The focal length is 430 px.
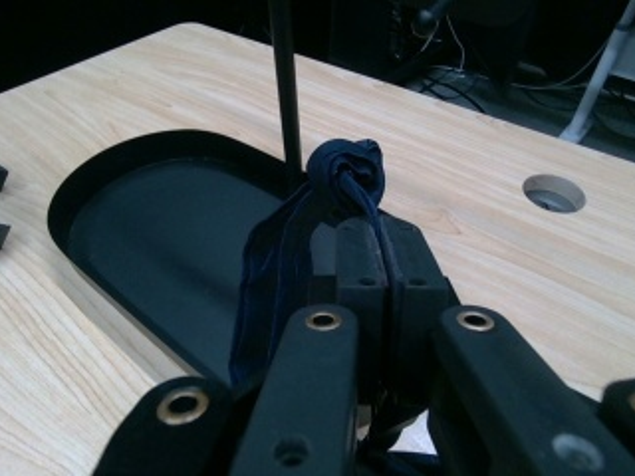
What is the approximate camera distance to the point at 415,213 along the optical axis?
336mm

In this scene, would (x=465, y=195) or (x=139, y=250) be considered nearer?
(x=139, y=250)

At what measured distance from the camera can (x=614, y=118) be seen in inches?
62.21

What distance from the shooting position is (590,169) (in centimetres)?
36.6

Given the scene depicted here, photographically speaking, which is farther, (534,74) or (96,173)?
(534,74)

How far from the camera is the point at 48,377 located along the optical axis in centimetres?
25.2

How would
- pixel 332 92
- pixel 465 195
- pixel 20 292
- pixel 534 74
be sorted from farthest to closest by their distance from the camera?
pixel 534 74
pixel 332 92
pixel 465 195
pixel 20 292

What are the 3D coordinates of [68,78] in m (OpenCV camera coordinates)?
(-0.290, -0.187, 0.515)

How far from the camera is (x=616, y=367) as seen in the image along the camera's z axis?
0.784ft

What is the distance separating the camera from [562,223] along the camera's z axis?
321 mm

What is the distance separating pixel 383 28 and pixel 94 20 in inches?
34.95

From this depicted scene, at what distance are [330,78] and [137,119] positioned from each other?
0.699 ft

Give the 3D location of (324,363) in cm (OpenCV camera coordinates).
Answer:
(0.1, 1.8, 6.2)

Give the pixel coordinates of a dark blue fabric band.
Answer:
[346,173]

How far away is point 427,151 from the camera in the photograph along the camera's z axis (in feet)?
1.282

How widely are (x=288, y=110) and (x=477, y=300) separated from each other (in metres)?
0.171

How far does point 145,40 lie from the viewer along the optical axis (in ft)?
1.918

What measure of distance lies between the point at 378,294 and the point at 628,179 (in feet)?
1.248
